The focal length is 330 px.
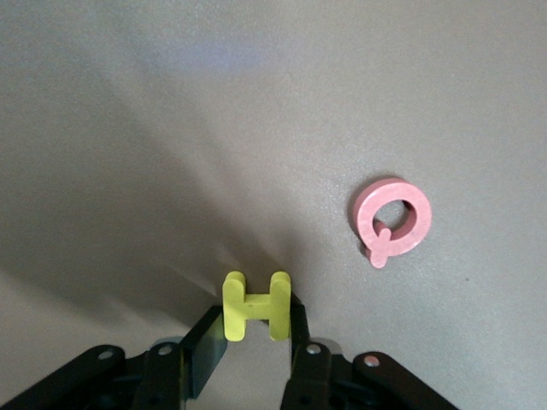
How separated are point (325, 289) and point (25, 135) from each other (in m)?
0.138

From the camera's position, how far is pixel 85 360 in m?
0.110

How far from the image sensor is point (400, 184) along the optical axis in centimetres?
13.5

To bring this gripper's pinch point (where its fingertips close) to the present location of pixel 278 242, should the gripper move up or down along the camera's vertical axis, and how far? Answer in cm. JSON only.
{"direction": "up", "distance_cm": 4.8}

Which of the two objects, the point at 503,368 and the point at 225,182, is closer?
the point at 225,182

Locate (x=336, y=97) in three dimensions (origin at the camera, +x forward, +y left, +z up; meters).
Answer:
(0.130, -0.024, 0.044)

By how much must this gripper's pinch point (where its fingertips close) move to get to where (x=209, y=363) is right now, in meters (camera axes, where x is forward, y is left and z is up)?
(-0.031, 0.017, 0.000)

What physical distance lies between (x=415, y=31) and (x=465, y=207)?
0.255 ft

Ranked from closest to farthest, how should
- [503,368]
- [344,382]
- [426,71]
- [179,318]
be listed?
[344,382] < [426,71] < [179,318] < [503,368]

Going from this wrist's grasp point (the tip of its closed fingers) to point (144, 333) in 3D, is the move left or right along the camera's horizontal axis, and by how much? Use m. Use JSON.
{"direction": "left", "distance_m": 0.051}

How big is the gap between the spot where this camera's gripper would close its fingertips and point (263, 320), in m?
0.013

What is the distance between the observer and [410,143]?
13.7 centimetres

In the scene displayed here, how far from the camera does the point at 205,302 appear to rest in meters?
0.151

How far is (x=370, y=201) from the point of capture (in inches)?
5.36

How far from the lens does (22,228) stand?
135 millimetres

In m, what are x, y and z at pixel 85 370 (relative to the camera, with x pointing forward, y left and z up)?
(0.104, 0.061, -0.051)

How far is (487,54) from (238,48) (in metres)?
0.097

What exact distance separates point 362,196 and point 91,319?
0.133 meters

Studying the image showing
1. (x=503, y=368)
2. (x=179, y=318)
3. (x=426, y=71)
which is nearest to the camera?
(x=426, y=71)

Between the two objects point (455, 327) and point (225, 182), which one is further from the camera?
point (455, 327)

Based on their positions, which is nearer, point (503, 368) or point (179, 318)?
point (179, 318)

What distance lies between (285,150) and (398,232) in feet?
0.201

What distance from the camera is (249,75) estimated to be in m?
0.125

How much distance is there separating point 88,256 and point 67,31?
0.286 feet

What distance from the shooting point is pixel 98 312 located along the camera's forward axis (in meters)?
0.149

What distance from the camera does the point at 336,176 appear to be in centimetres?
13.9

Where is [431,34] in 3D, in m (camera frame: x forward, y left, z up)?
(0.125, -0.059, 0.067)
